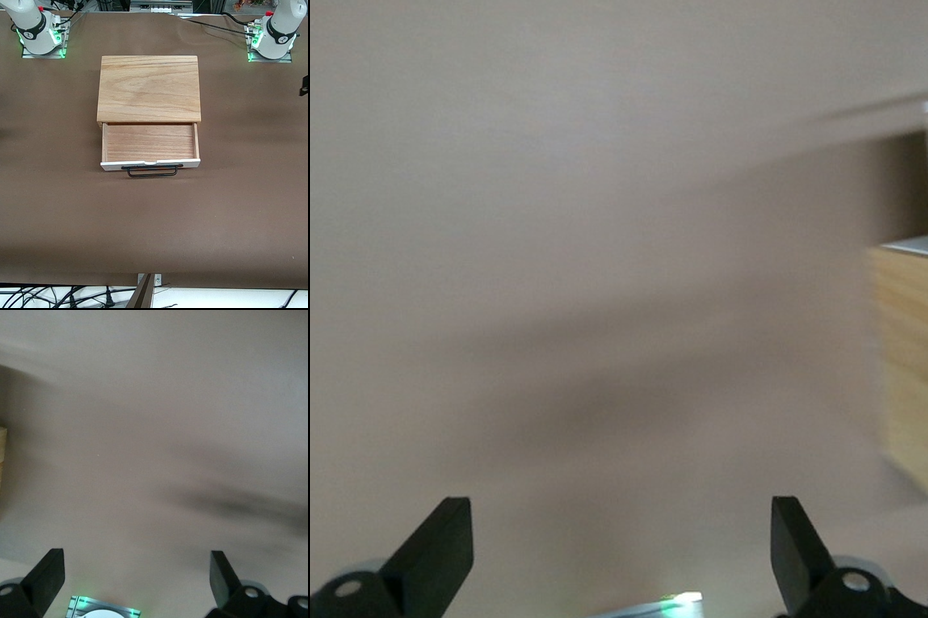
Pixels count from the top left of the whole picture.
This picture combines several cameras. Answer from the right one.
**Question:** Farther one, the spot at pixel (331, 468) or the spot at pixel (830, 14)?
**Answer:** The spot at pixel (331, 468)

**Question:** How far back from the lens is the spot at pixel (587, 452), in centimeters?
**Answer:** 57.4 cm

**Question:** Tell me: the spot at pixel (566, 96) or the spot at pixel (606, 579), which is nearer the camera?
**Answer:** The spot at pixel (566, 96)

